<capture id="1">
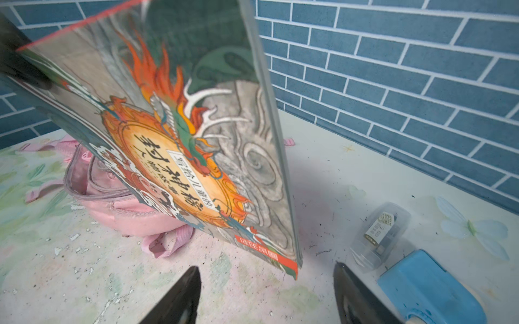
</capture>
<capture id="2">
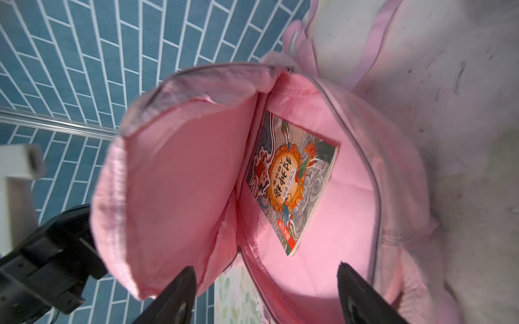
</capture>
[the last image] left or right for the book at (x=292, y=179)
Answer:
right
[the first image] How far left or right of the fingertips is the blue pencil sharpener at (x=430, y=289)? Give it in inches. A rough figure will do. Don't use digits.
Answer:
right eight inches
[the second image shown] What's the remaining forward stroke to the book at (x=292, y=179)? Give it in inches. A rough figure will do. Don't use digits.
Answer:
five inches
